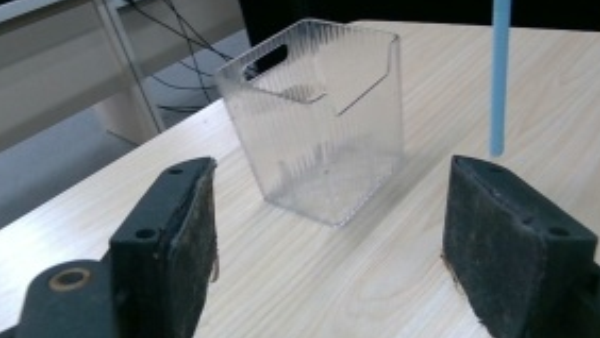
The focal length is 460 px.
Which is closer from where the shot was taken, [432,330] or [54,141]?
[432,330]

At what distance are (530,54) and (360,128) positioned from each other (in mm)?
291

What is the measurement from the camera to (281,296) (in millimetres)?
294

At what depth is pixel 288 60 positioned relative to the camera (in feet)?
1.204

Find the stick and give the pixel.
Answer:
(505,30)

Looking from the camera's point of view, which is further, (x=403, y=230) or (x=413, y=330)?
(x=403, y=230)

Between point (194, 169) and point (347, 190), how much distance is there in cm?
23.9

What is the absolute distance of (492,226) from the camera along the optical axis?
8.4cm

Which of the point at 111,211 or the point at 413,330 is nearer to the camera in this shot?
the point at 413,330

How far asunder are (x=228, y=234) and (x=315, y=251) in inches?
2.89

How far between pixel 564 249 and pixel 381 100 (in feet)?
0.885

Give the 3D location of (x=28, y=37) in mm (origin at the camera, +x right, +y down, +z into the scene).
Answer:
(-750, -365, 1254)

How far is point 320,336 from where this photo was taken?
0.869ft

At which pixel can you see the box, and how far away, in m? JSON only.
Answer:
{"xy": [320, 115], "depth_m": 0.280}

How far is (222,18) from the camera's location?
166.1 centimetres

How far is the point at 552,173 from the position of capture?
1.103 ft

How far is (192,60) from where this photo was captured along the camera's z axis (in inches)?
71.61

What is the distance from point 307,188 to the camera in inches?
12.78

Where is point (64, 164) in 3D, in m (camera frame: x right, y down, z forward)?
(-0.918, -0.017, 1.789)
